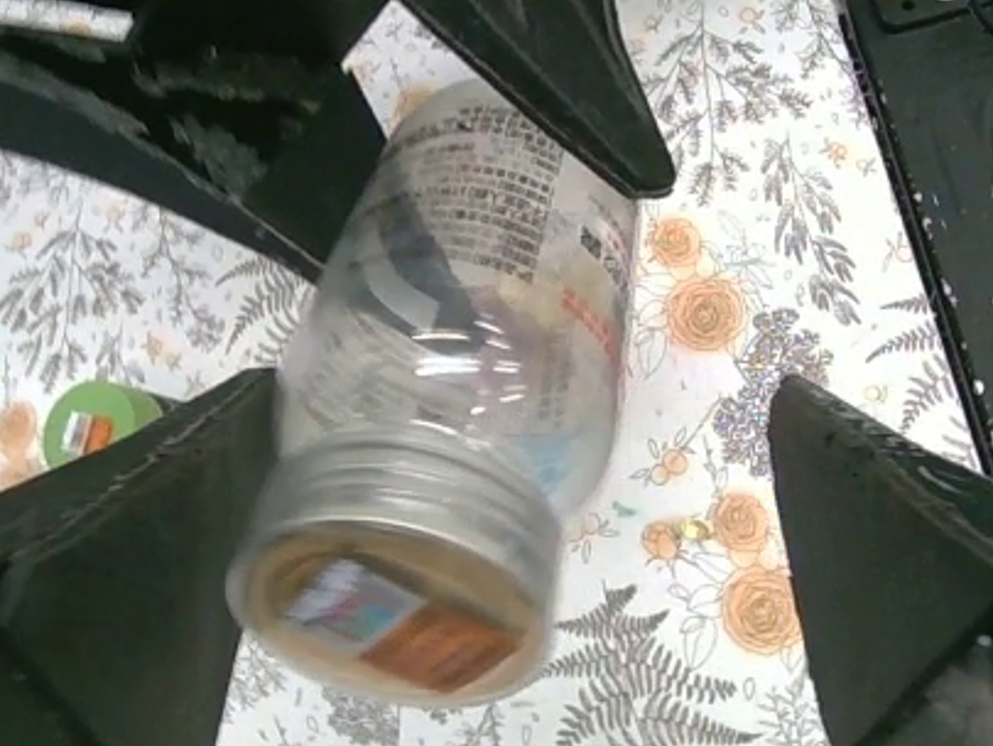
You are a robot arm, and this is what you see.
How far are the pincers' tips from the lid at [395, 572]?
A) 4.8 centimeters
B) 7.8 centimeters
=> A
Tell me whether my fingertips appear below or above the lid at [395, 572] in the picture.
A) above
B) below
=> A
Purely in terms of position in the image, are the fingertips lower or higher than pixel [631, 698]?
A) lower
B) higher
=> B
